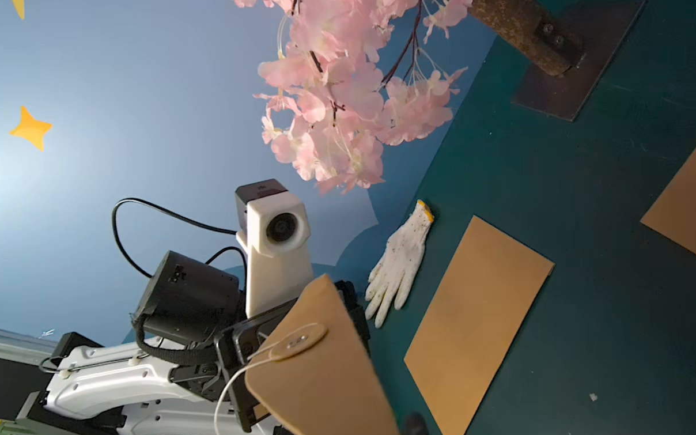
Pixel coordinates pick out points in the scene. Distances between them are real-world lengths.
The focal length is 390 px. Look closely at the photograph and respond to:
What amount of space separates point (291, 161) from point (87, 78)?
50.4cm

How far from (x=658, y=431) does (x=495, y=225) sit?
289mm

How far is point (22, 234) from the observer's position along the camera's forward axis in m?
0.722

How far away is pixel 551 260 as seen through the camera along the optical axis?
15.90 inches

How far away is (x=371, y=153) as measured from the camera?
0.321m

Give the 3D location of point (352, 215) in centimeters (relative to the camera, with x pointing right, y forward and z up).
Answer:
(1.5, 83.1, 0.6)

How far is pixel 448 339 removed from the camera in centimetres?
51.7

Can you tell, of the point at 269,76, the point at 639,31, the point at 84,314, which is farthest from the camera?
the point at 84,314

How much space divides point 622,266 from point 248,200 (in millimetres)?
325

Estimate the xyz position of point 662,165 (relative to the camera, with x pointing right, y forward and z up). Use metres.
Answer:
(0.289, 0.324, 0.045)

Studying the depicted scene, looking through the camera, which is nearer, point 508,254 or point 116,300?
point 508,254

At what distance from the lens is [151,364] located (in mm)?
447

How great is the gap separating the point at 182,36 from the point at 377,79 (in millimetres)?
471

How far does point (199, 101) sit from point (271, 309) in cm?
53.3

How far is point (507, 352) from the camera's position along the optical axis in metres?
0.415

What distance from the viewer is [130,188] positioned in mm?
727

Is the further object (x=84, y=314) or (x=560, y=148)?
(x=84, y=314)

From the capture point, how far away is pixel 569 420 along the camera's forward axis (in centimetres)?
32.4

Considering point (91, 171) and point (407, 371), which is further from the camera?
point (91, 171)

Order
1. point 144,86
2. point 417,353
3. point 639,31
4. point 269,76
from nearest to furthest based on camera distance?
point 269,76, point 639,31, point 417,353, point 144,86

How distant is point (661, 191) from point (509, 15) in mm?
248

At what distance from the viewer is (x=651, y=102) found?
14.04 inches

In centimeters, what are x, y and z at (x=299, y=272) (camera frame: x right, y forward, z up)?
(-3.1, 27.0, -3.5)
